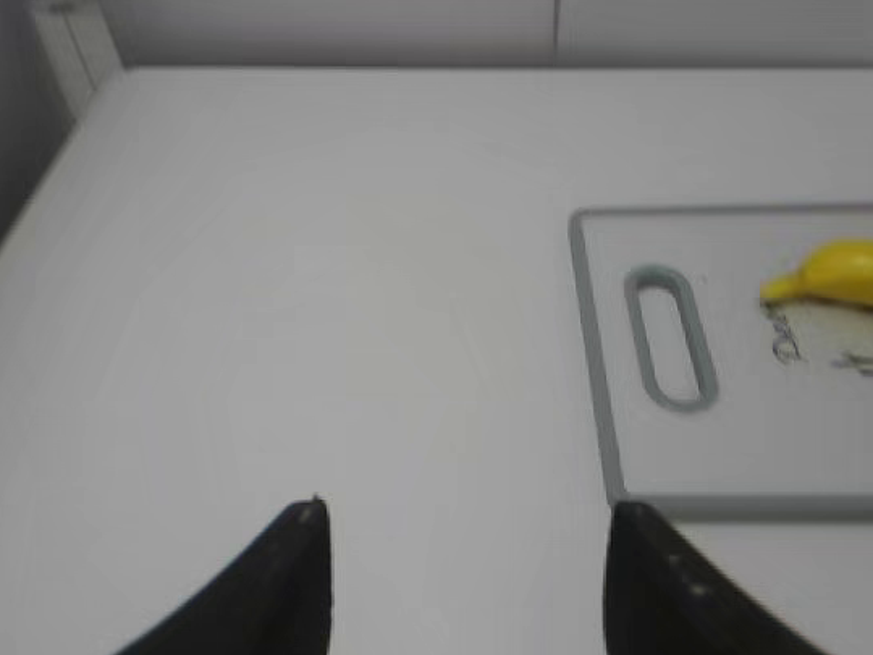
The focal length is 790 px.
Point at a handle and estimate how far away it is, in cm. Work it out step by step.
Location: (652, 277)
Edge pixels: (635, 347), (701, 330)
Apparent span = √((701 − 635)² + (347 − 330)²) = 68 px
Actual span ≈ 3.9 cm
Distance = focal length × actual span ÷ apparent span = 790 × 3.9 ÷ 68 = 45.3 cm
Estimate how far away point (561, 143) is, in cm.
59.7
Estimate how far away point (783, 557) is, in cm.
37.3
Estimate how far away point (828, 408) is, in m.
0.42
